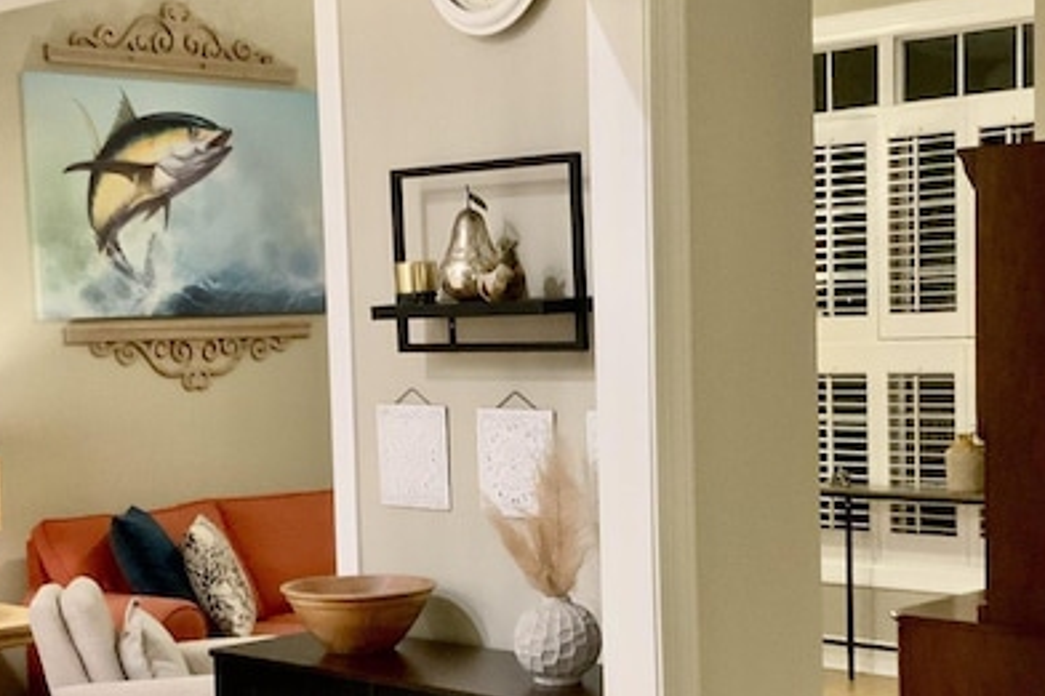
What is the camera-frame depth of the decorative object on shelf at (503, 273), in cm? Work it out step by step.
Edge pixels: (505, 232), (513, 303)
True size parallel to the image plane ≈ 13.2 cm
Size in pixels = √((513 - 505)² + (303 - 232)²) = 71 px
Focal length ≈ 1980 px
Distance from the camera = focal length × true size / size in pixels = 1980 × 13.2 / 71 = 368.1 cm
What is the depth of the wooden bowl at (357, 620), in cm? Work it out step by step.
Edge pixels: (282, 592), (433, 592)
True size parallel to the image plane ≈ 28.4 cm
Size in pixels = 433 - 282 = 151 px
Distance from the camera = focal length × true size / size in pixels = 1980 × 28.4 / 151 = 372.4 cm
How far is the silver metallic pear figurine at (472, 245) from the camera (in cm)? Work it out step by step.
Edge pixels: (483, 200), (452, 299)
True size parallel to the image plane ≈ 19.1 cm
Size in pixels = √((483 - 452)² + (299 - 200)²) = 104 px
Distance from the camera = focal length × true size / size in pixels = 1980 × 19.1 / 104 = 363.6 cm
